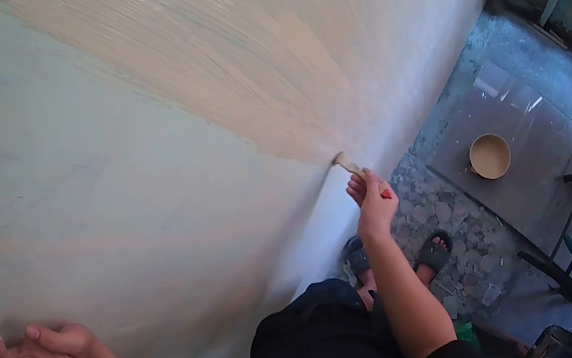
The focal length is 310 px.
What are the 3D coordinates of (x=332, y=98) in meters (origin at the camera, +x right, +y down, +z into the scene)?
(0.073, -0.125, 0.462)

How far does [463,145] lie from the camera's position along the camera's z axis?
4.017 ft

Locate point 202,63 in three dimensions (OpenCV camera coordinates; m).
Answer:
(-0.068, -0.095, 0.233)

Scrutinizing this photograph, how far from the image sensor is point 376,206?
1.699ft

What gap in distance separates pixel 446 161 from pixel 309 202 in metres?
0.899

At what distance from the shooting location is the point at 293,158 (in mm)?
468

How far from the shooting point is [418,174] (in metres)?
1.301

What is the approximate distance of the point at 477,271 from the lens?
3.782ft

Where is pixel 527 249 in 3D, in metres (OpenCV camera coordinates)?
(1.110, 0.313, 1.044)

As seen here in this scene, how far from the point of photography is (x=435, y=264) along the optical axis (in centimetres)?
117.3

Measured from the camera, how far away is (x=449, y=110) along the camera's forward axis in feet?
4.114

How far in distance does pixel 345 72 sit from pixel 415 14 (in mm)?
275

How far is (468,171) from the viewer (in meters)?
1.196

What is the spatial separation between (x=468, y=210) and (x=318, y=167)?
989 millimetres

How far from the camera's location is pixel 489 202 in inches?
45.54
